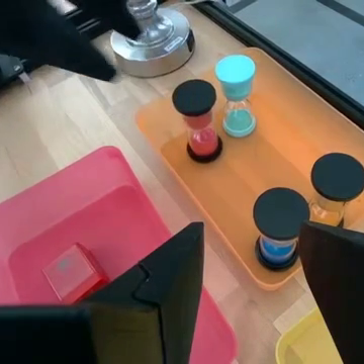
the teal cap at column 235, row 73 in-plane TCP correction ... 0.2 centimetres left and 4.2 centimetres up
required lateral move for the orange tray at column 348, row 131 ... right
jaw tips to the teal cap at column 235, row 73 forward along the gripper's pointing direction ... 28.3 centimetres
